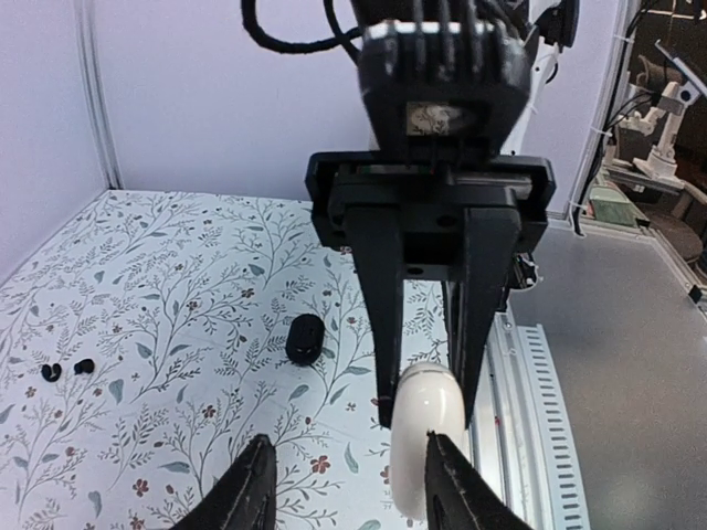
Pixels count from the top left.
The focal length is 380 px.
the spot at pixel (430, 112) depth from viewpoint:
7.6 centimetres.
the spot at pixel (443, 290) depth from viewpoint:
48.9 centimetres.
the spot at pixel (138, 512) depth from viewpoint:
24.2 centimetres.
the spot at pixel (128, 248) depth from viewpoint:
54.7 centimetres.
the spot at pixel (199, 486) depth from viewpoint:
27.4 centimetres.
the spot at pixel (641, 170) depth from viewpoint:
97.2 centimetres.
